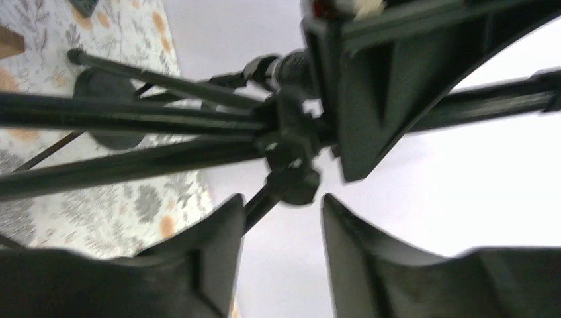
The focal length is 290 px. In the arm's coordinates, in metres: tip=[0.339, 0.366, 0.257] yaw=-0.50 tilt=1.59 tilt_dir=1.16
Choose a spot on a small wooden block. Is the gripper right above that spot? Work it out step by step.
Small wooden block: pixel (14, 38)
Going straight down, the gripper lands: left of the image
Error right in the image ≈ -0.083 m, after correcting for the viewing angle (in raw pixels, the point is right of the landing spot)
Error up in the image ≈ 0.129 m
Image right, in the arm's axes = (cos(yaw), sin(yaw)) = (cos(-0.50), sin(-0.50)) = (0.878, -0.479)
Image up, in the arm's axes = (-sin(yaw), cos(yaw)) = (0.479, 0.878)
Move = error right * image right + error up * image up = -0.083 * (0.878, -0.479) + 0.129 * (0.479, 0.878) = (-0.011, 0.153) m
New position = tip + move = (0.339, 0.366) + (-0.011, 0.153) = (0.328, 0.519) m
Length of the move = sqrt((-0.011)^2 + 0.153^2) = 0.153 m
Lined up (within 0.02 m)? 0.153 >= 0.02, so no
